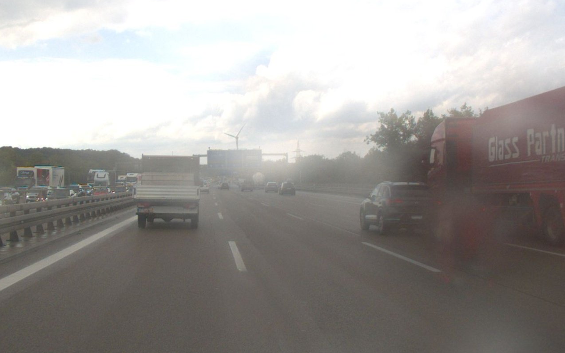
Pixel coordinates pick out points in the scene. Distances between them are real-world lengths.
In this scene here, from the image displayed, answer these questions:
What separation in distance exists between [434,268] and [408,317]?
15.8 feet

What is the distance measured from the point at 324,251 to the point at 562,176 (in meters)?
6.69

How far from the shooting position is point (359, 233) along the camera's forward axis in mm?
21009

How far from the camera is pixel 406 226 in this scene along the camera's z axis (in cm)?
1995

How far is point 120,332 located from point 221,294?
2.52 m

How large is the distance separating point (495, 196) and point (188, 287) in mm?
14850

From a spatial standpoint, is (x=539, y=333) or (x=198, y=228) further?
(x=198, y=228)

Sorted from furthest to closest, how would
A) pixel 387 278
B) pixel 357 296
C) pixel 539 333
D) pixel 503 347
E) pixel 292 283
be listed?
pixel 387 278 > pixel 292 283 > pixel 357 296 > pixel 539 333 > pixel 503 347

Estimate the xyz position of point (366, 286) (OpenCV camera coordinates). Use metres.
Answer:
(1.21, 1.52, 10.48)

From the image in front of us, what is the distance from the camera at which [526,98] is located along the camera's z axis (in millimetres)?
21105

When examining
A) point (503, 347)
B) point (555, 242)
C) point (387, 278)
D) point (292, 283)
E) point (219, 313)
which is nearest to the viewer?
point (503, 347)

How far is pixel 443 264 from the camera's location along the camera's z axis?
13486mm

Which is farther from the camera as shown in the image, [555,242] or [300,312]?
[555,242]

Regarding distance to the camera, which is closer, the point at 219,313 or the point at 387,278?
the point at 219,313

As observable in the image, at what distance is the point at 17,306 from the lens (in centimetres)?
823

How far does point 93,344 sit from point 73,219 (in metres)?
18.7

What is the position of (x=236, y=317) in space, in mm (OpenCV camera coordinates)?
(-505, 1492, 7924)

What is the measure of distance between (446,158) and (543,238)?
755 centimetres

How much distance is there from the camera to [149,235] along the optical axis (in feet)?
63.5

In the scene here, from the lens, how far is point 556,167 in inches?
726

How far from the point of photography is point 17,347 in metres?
6.32

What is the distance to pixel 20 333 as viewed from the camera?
690 cm

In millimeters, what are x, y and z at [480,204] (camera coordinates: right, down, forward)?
(6100, 833, 22588)
